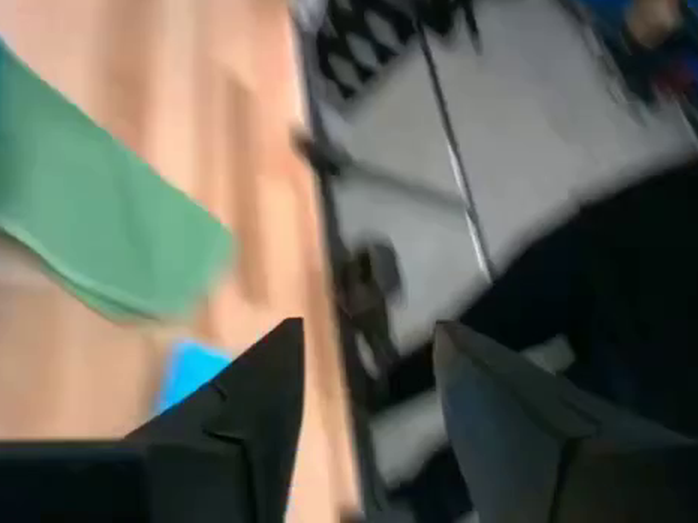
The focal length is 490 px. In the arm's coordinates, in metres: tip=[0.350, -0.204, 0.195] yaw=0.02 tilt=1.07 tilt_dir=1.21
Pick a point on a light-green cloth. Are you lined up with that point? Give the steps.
Light-green cloth: at (50, 183)
Where the gripper would land if lowered vertically: (131, 482)
Error right in the picture ≈ -0.086 m
Error up in the picture ≈ 0.153 m
Picture right, in the arm's axes = (cos(yaw), sin(yaw)) = (cos(0.02), sin(0.02)) = (1.000, 0.020)
Picture up, in the arm's axes = (-sin(yaw), cos(yaw)) = (-0.020, 1.000)
Move = error right × picture right + error up × picture up = -0.086 × (1.000, 0.020) + 0.153 × (-0.020, 1.000) = (-0.089, 0.151) m
New position = tip + move = (0.350, -0.204) + (-0.089, 0.151) = (0.261, -0.053) m
Length of the move = √((-0.089)² + 0.151²) = 0.175 m
Lined up (within 0.02 m)? 0.175 ≥ 0.02, so no
